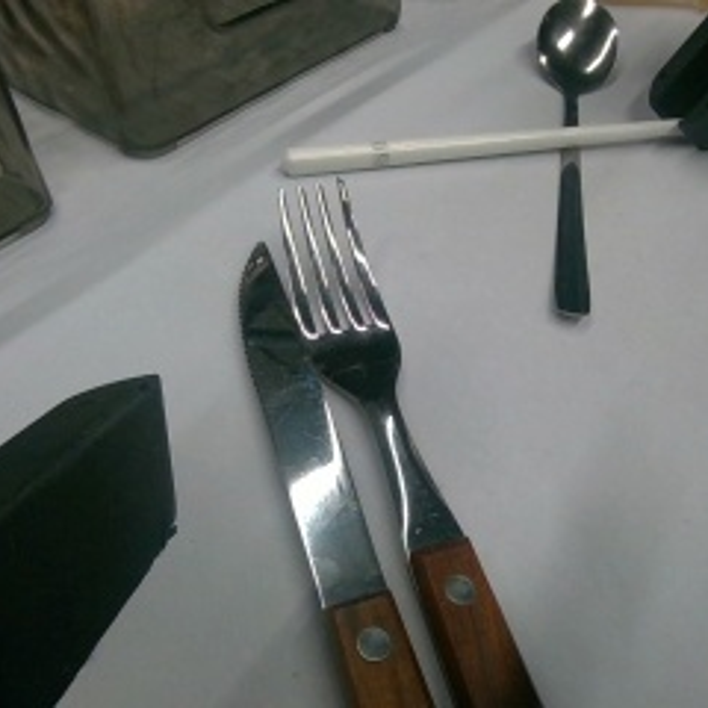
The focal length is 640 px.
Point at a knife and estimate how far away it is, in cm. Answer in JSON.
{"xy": [384, 679], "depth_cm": 11.0}
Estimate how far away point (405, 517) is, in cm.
13.7
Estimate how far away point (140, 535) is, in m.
0.076
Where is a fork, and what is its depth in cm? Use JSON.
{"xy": [346, 328], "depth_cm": 17.1}
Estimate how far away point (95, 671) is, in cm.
11.6
